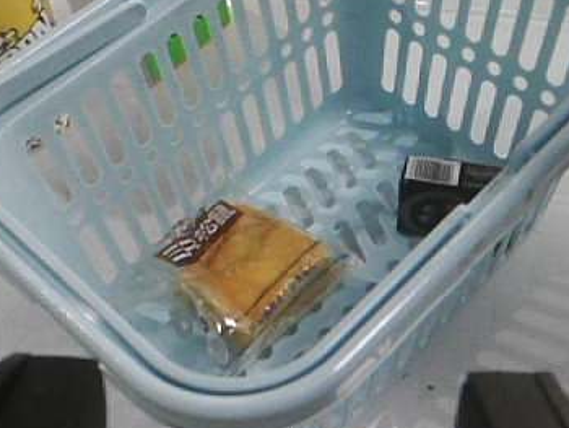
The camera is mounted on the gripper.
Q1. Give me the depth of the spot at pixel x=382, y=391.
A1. Depth: 46.1 cm.

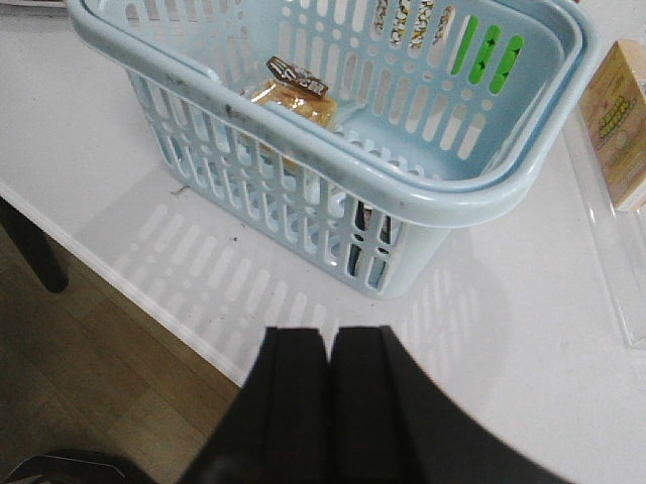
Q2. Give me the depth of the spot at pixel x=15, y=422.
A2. Depth: 105.8 cm.

